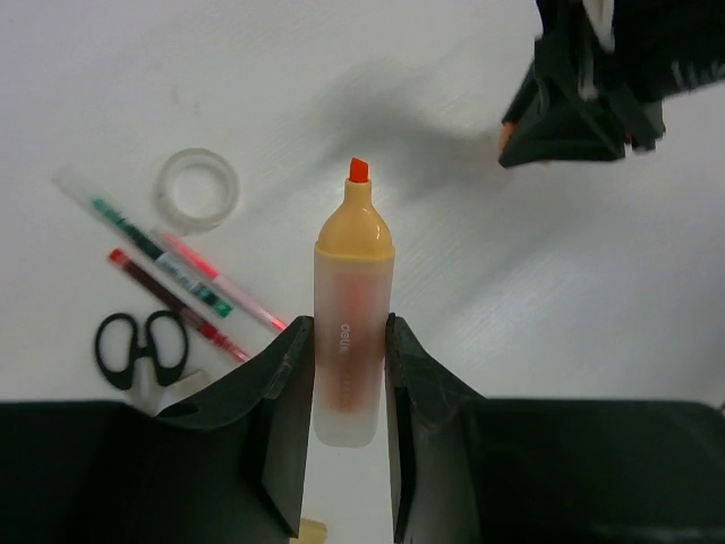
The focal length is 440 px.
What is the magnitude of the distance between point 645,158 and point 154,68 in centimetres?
39.2

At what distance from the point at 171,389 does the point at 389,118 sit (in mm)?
245

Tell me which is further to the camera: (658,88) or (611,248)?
(611,248)

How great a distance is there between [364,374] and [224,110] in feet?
0.77

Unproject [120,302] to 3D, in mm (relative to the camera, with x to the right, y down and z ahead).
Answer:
(-162, 16, 290)

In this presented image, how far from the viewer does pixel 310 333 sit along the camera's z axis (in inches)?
5.11

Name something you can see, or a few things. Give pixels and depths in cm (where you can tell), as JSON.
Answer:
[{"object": "clear tape ring", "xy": [198, 187]}, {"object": "orange highlighter", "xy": [354, 256], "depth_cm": 12.5}, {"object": "smooth white table", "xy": [261, 69], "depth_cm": 30.7}]

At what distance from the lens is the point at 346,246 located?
123 mm

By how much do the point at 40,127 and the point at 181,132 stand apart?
0.279ft

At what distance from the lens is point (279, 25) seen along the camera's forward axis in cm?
30.9

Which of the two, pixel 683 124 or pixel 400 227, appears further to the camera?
pixel 683 124

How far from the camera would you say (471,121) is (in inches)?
13.45

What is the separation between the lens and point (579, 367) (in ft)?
1.20

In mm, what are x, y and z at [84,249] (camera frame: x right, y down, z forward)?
(-183, -18, 285)

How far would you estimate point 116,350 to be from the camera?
0.950 feet

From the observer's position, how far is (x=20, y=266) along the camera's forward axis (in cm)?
27.7

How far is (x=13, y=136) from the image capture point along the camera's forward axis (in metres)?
0.28

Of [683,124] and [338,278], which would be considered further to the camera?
[683,124]
